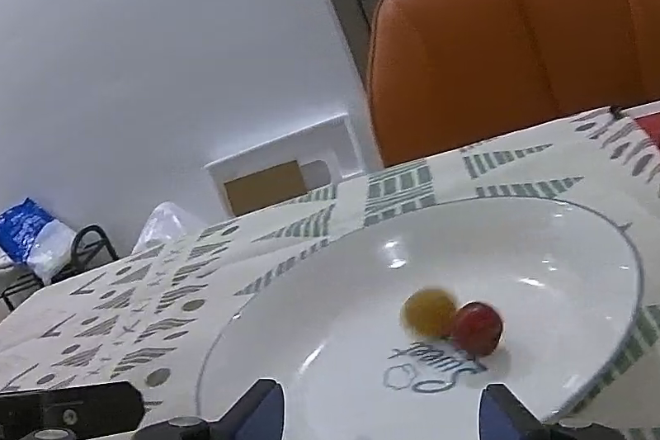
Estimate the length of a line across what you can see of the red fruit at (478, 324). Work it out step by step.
Real size ≈ 2.3 cm
Edges: (466, 351), (488, 305)
Apparent size = sqrt((488 - 466)^2 + (351 - 305)^2) = 51 px
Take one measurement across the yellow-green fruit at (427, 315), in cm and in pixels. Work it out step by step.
Real size ≈ 2.4 cm
Edges: (421, 335), (436, 287)
Apparent size = sqrt((436 - 421)^2 + (335 - 287)^2) = 50 px
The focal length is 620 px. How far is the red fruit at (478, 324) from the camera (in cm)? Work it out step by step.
Distance from the camera = focal length * real size / apparent size = 620 * 2.3 / 51 = 28.0 cm
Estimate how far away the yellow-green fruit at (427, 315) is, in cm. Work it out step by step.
Distance from the camera = focal length * real size / apparent size = 620 * 2.4 / 50 = 29.8 cm
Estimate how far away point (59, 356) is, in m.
0.46
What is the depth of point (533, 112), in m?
0.77
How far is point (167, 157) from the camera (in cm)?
184.3
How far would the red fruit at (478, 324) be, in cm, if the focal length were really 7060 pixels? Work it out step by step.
Distance from the camera = focal length * real size / apparent size = 7060 * 2.3 / 51 = 318.4 cm
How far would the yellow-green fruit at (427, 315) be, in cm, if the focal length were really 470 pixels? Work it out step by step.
Distance from the camera = focal length * real size / apparent size = 470 * 2.4 / 50 = 22.6 cm
